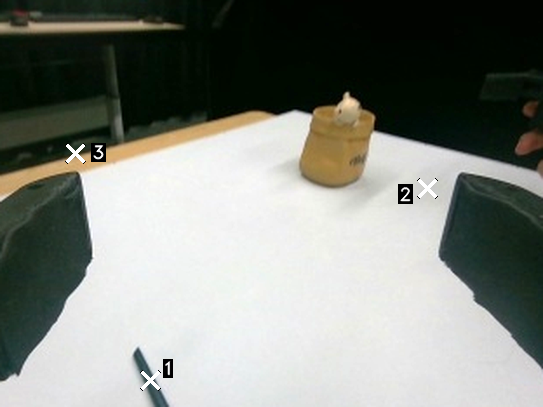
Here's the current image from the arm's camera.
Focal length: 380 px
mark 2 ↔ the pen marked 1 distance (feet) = 1.3
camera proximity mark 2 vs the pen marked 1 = pen marked 1
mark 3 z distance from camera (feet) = 6.6
